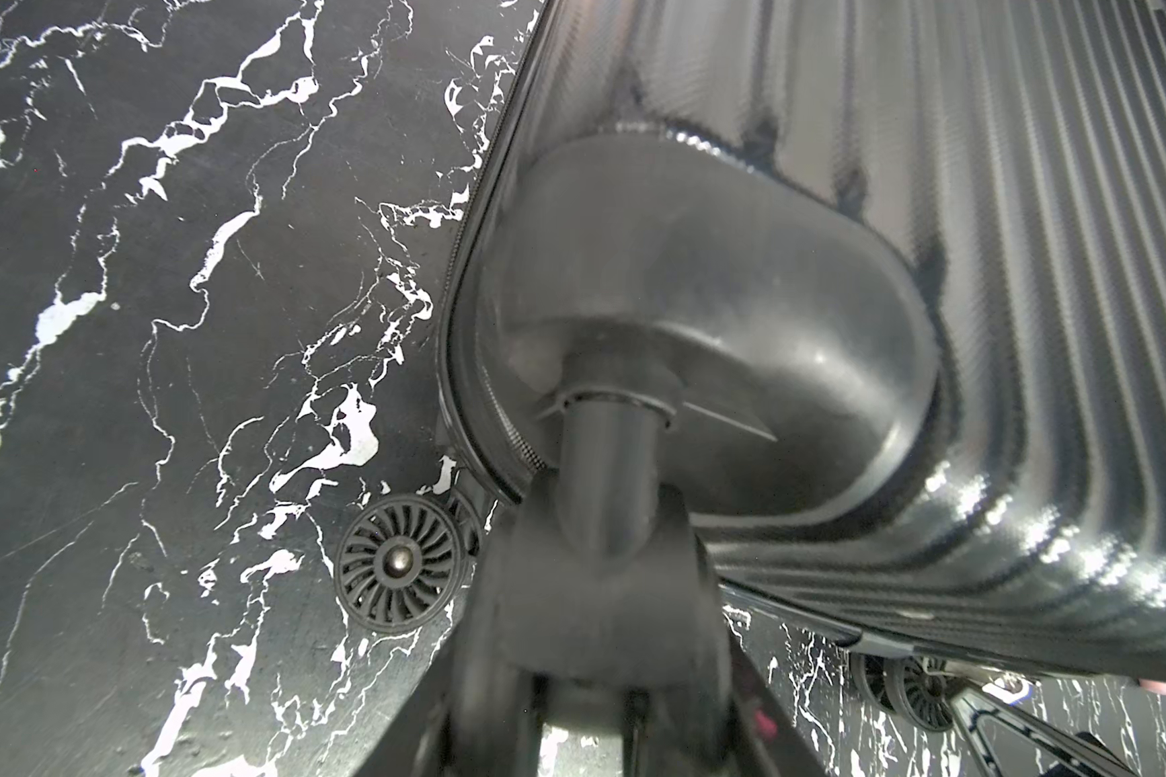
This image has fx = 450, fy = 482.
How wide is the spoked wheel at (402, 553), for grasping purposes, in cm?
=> 5.8
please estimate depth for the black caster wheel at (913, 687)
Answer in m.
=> 0.291
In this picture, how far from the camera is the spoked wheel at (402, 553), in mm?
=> 223
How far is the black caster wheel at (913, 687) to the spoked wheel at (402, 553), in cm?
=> 32.7
